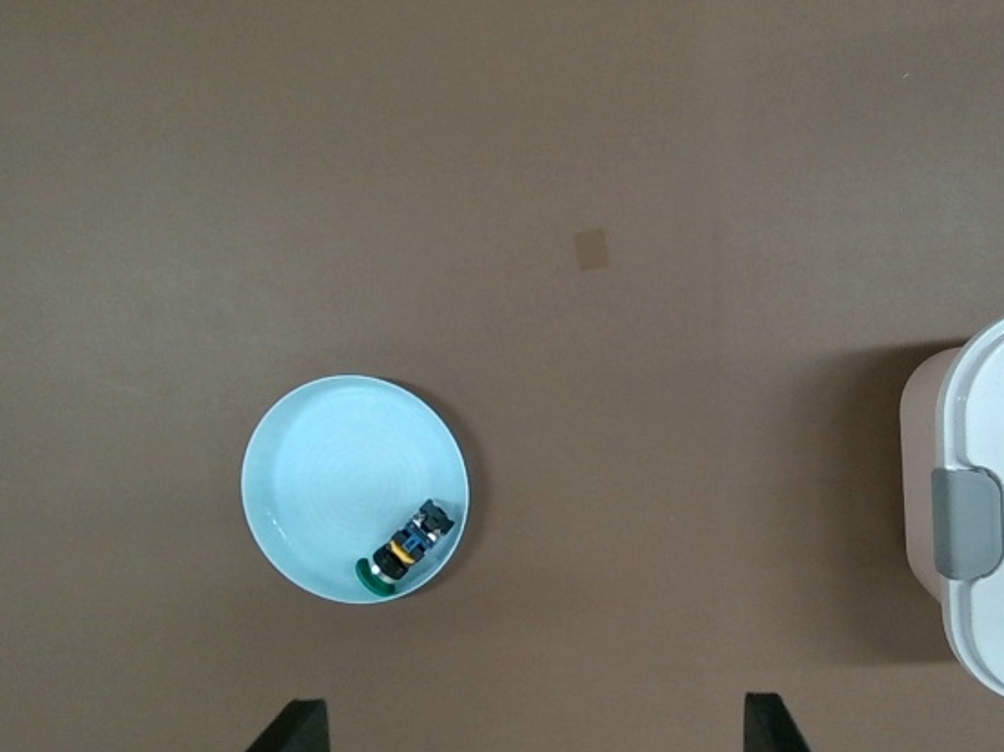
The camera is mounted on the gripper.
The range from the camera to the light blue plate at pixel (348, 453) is 0.568 m.
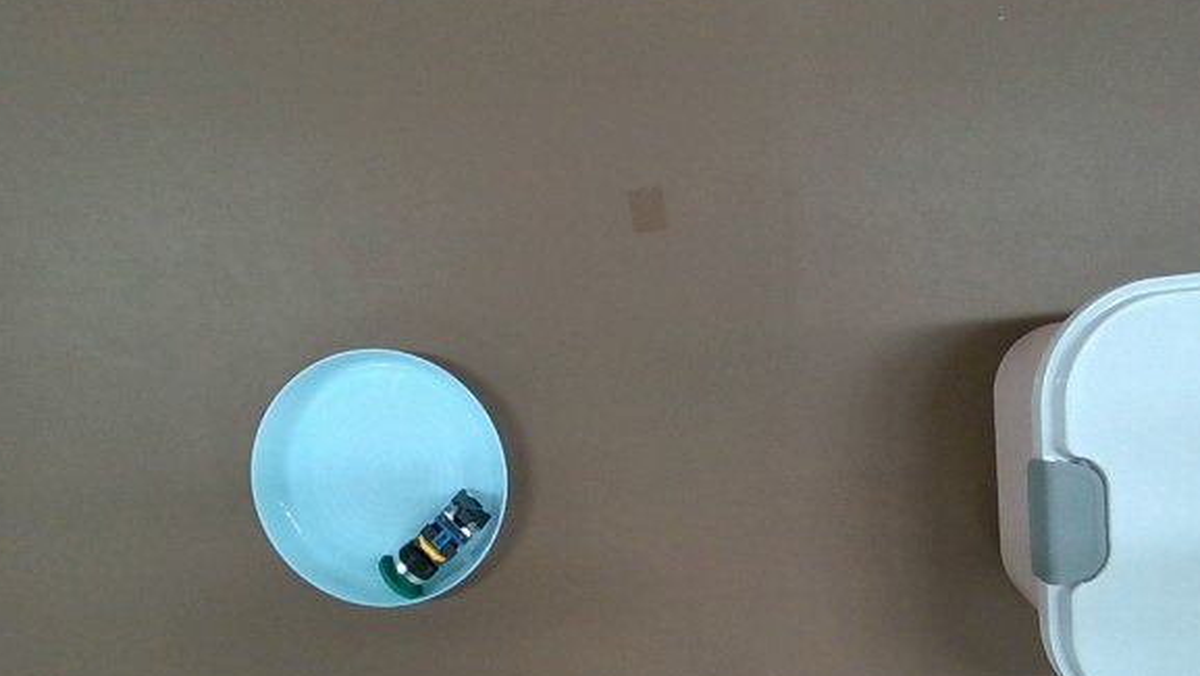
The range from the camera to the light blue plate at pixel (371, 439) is 0.579 m.
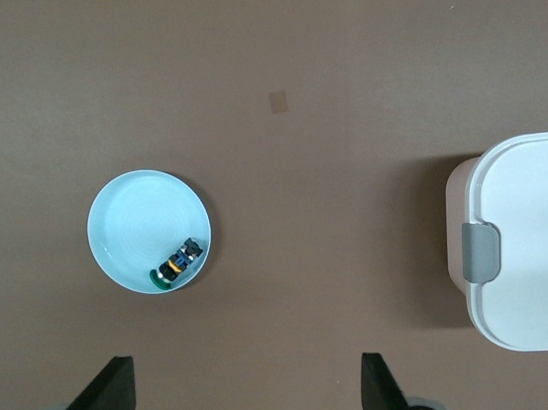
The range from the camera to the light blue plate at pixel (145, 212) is 0.572 m.
